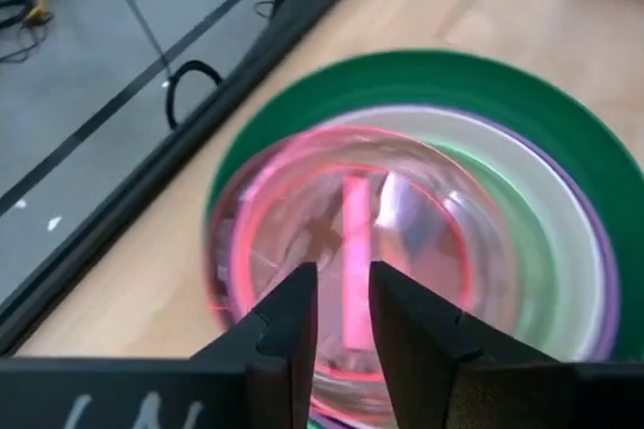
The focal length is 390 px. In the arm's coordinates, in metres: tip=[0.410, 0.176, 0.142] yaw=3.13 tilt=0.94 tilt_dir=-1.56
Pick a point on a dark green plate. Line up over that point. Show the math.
Dark green plate: at (440, 78)
Spot straight below the gripper: (336, 365)
Gap right in the picture ≈ 0.082 m
Gap up in the picture ≈ 0.190 m
Picture right, in the arm's axes = (cos(yaw), sin(yaw)) = (cos(3.13), sin(3.13)) = (-1.000, 0.012)
Picture up, in the arm's axes = (-sin(yaw), cos(yaw)) = (-0.012, -1.000)
Move = gap right * picture right + gap up * picture up = 0.082 * (-1.000, 0.012) + 0.190 * (-0.012, -1.000) = (-0.084, -0.189) m
New position = tip + move = (0.410, 0.176) + (-0.084, -0.189) = (0.326, -0.013) m
Distance to move = sqrt((-0.084)^2 + (-0.189)^2) = 0.207 m
Lined up to begin with (within 0.02 m)? 0.207 >= 0.02, so no
